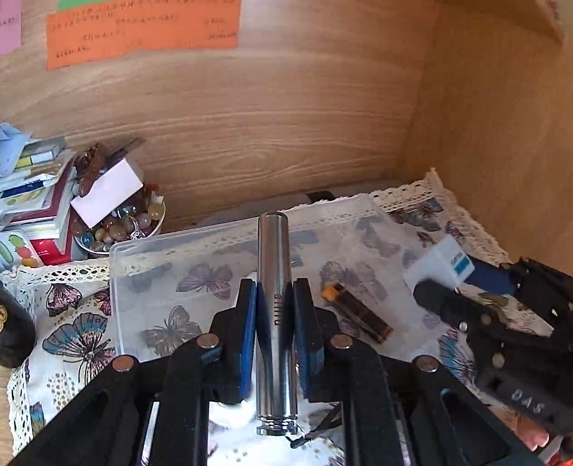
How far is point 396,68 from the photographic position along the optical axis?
344mm

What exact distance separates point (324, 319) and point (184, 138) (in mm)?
278

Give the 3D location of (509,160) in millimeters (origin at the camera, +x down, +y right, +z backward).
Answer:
(-92, 307, -283)

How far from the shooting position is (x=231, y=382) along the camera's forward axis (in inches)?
2.74

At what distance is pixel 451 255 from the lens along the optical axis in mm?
139

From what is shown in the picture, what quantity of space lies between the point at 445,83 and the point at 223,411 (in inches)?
19.25

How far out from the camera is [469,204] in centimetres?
36.3

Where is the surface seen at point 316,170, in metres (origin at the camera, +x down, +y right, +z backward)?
(-0.095, 0.047, -0.419)

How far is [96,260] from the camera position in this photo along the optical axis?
0.217 m

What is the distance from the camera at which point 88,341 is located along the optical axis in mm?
186

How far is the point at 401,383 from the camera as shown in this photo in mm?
67

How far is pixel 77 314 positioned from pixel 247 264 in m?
0.183

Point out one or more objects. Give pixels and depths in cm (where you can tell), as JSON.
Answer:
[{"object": "silver metal cylinder", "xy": [274, 269], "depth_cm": 12.5}, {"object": "clear plastic box", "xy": [148, 283]}, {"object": "adaptor", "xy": [442, 262], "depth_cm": 13.8}]

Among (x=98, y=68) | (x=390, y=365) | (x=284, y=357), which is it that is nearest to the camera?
(x=390, y=365)

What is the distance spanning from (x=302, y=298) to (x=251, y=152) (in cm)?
28.2

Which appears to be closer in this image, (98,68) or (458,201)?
(98,68)

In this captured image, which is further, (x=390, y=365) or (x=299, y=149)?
(x=299, y=149)

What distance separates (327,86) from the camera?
1.076 feet
